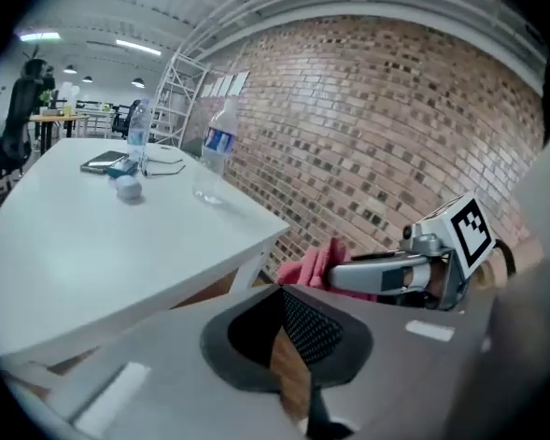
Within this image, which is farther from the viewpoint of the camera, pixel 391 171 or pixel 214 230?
pixel 391 171

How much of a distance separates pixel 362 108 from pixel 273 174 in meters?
0.724

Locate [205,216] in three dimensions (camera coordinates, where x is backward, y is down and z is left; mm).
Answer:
(-276, -7, 143)

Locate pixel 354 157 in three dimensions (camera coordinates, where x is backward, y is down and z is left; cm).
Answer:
(-67.2, -34.4, -43.6)

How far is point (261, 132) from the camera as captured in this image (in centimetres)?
103.1

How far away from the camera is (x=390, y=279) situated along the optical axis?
10.2 centimetres

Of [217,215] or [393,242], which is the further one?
[393,242]

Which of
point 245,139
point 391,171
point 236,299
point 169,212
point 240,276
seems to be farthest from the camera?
point 245,139

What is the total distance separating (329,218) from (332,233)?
0.091m

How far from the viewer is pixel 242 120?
1.155m

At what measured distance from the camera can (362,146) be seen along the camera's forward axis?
63.5 cm

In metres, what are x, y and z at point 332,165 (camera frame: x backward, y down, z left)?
(-0.751, -0.315, -0.336)

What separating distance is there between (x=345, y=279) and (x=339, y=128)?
0.878 m

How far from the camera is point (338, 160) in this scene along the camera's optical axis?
72.6 cm

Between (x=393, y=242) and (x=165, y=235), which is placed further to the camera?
(x=393, y=242)

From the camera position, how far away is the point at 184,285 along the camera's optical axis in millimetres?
153

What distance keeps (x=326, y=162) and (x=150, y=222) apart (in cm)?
84.6

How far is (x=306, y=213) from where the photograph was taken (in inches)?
34.70

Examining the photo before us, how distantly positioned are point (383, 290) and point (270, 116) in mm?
1248

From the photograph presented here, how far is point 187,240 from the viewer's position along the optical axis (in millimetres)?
202

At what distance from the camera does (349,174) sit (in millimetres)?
700

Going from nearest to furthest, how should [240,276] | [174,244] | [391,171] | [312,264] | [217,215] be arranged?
1. [312,264]
2. [174,244]
3. [217,215]
4. [240,276]
5. [391,171]

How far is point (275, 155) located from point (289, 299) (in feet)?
3.374
